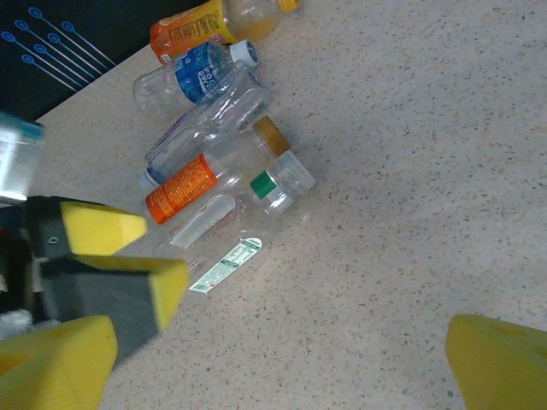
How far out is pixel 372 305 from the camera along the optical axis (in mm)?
261

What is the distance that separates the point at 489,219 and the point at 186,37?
39.3cm

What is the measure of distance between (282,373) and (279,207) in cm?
14.0

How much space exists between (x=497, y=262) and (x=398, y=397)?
117mm

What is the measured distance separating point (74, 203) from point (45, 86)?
0.531 m

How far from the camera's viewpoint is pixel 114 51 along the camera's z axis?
1.916ft

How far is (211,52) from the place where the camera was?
373mm

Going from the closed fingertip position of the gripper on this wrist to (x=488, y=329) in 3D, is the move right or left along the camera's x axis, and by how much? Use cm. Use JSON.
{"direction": "right", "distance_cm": 4.9}

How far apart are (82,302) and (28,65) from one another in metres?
0.635

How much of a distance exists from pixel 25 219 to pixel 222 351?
197mm

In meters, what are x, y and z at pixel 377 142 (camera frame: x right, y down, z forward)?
(0.093, -0.060, 0.304)

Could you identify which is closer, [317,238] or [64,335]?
[64,335]

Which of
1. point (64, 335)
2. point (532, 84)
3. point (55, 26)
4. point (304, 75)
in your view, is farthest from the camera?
point (55, 26)

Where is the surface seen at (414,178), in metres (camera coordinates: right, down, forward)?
(0.117, -0.025, 0.277)

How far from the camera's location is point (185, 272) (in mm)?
198

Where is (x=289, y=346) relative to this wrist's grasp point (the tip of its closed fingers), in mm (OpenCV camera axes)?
(11, 82, 190)

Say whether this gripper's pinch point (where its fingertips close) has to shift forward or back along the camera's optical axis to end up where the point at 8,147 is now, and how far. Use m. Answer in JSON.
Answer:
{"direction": "forward", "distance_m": 0.066}

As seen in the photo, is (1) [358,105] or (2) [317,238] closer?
(2) [317,238]

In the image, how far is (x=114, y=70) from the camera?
59.2 centimetres

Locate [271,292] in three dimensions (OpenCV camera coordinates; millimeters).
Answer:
(-3, 77, 307)

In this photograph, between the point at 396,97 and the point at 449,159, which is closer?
the point at 449,159

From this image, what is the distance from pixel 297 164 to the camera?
28.6cm

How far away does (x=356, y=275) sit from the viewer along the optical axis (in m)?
0.275

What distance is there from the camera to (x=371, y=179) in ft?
0.969

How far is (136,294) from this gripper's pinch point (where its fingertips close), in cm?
9.7

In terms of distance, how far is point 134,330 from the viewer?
0.540 ft

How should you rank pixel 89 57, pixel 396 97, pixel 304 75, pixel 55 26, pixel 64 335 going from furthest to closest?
pixel 89 57
pixel 55 26
pixel 304 75
pixel 396 97
pixel 64 335
